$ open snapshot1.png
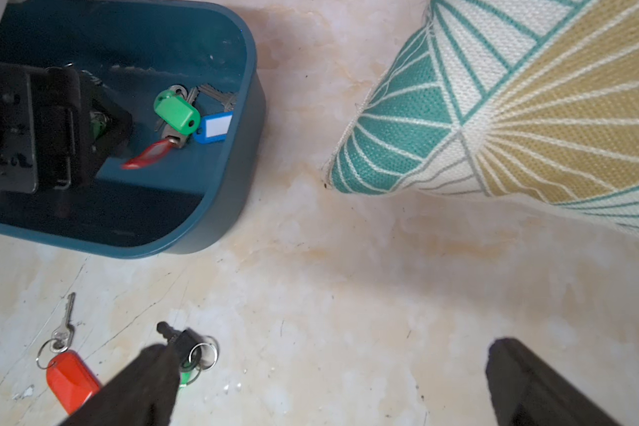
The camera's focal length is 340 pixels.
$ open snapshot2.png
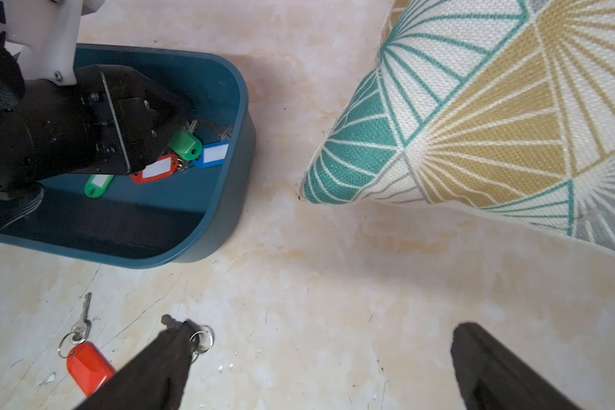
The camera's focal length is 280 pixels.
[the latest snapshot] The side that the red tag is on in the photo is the left.
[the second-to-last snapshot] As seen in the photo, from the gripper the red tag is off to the left.
